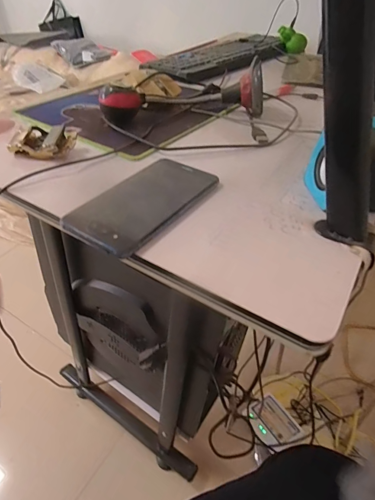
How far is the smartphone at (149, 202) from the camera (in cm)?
30.9
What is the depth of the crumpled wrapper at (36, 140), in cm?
38.7
